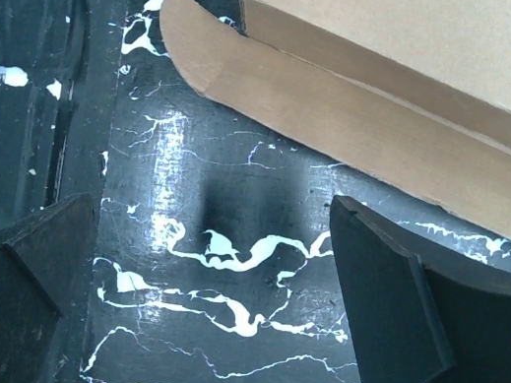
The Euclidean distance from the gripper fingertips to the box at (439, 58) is 13.4 cm.
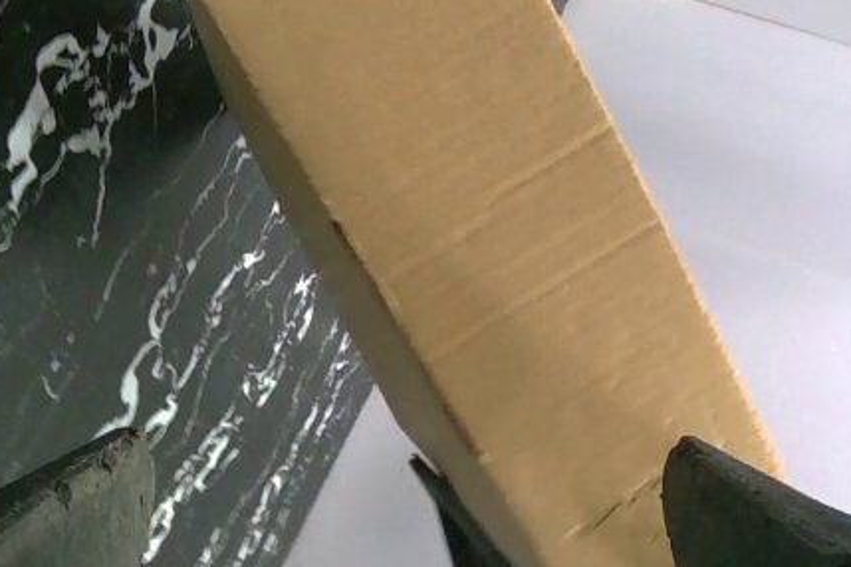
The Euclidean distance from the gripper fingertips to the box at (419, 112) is 7.0 cm.
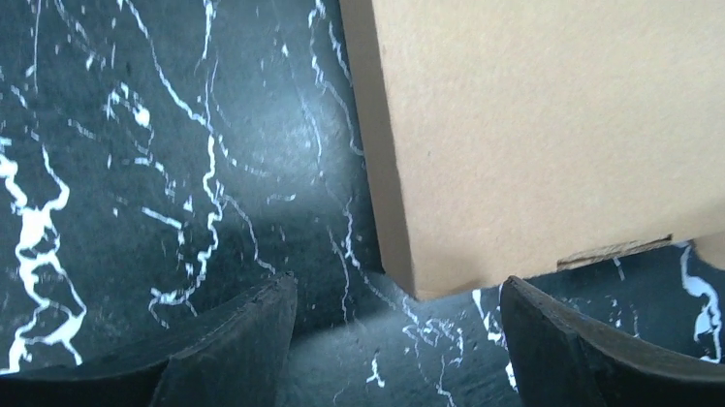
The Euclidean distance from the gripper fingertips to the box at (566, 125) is 9.1 cm.
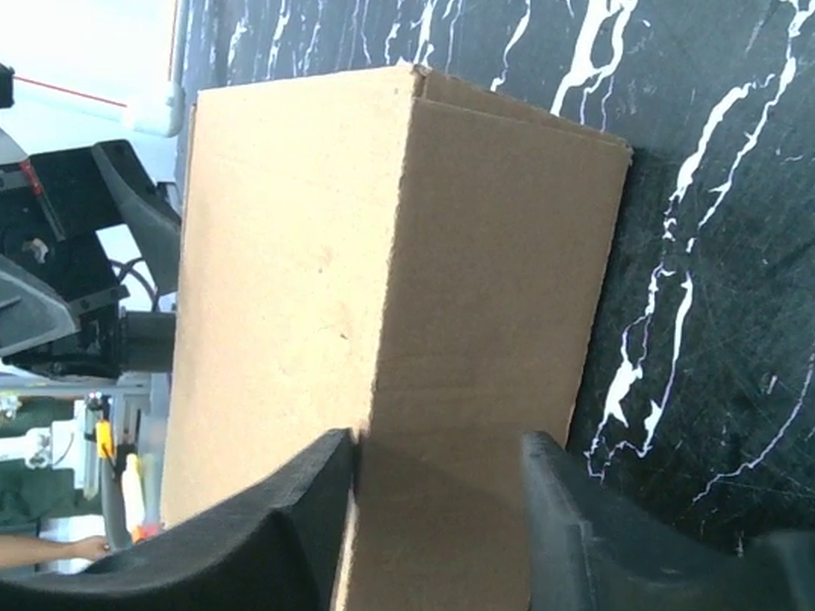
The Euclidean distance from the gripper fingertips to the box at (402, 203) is 5.3 cm.
